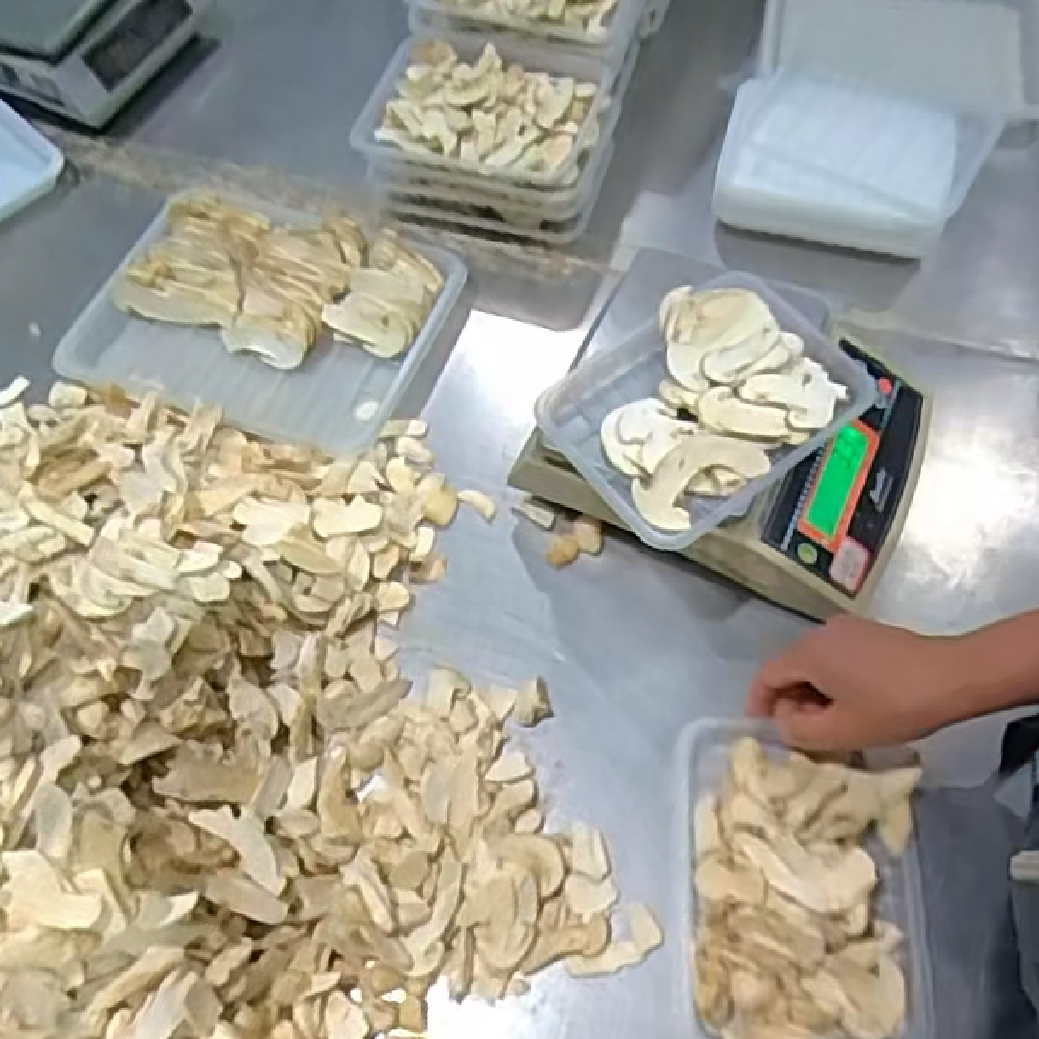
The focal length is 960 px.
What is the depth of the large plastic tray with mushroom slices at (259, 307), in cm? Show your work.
Edge pixels: (111, 274), (423, 366)
Actual size ≈ 25.4 cm
Size in the image = √((423 − 111)² + (366 − 274)²) = 325 px
Depth = focal length × actual size ÷ size in the image = 960 × 25.4 ÷ 325 = 75.0 cm
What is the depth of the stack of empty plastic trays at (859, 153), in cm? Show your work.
Edge pixels: (723, 144), (971, 189)
Actual size ≈ 21.1 cm
Size in the image = √((971 − 723)² + (189 − 144)²) = 252 px
Depth = focal length × actual size ÷ size in the image = 960 × 21.1 ÷ 252 = 80.4 cm
